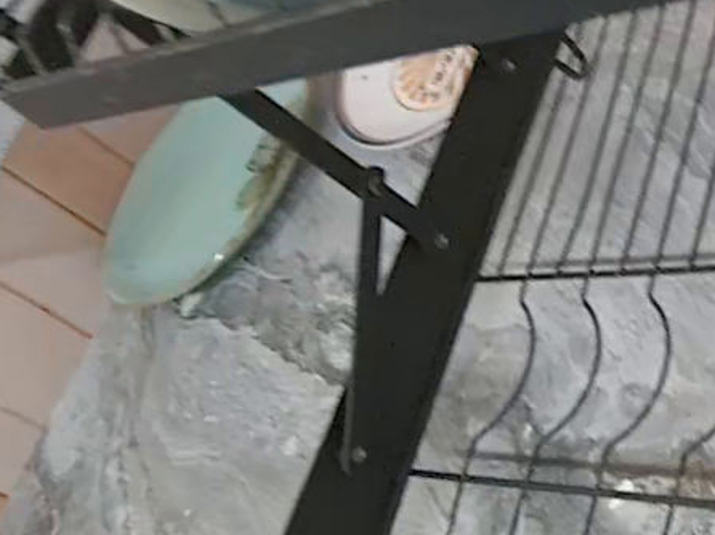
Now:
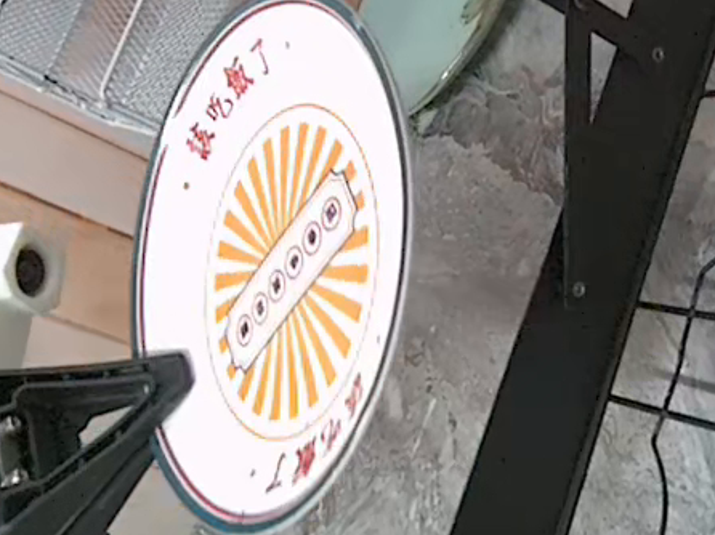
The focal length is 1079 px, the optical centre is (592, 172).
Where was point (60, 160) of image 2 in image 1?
out of view
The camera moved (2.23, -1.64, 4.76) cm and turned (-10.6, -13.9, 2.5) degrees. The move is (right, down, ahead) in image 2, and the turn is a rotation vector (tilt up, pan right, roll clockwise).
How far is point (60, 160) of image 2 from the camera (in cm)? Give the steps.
Same point in image 1: out of view, so can't triangulate
Depth by eye ~ 73.1 cm
